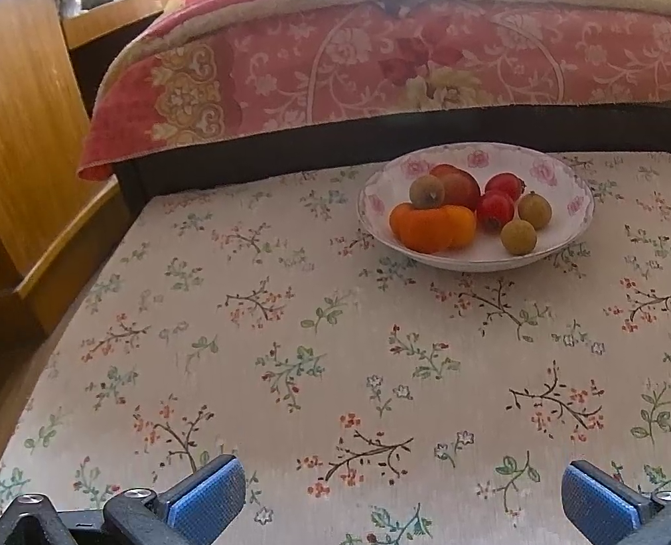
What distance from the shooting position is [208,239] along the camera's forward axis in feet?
1.465

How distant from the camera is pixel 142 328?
36.3 centimetres

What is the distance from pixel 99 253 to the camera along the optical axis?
97.9 centimetres

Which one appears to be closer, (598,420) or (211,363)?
(598,420)

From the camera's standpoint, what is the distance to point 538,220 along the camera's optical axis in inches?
13.91

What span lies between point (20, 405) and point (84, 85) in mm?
674

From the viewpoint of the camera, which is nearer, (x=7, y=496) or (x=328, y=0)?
(x=7, y=496)

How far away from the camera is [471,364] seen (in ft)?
0.927

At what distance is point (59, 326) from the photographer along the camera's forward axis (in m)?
0.865

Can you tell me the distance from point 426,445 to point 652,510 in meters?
0.173

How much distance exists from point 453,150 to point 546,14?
172 mm

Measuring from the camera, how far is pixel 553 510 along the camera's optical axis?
0.657 feet

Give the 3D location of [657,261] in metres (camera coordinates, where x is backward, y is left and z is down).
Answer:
(-0.319, -0.240, -0.016)

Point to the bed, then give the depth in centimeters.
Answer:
(474, 54), 44.0 centimeters

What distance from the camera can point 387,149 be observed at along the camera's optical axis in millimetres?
494

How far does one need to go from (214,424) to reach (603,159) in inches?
16.95

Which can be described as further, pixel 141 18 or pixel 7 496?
pixel 141 18

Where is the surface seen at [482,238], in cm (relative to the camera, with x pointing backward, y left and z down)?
(-36.2, -10.9, -2.7)
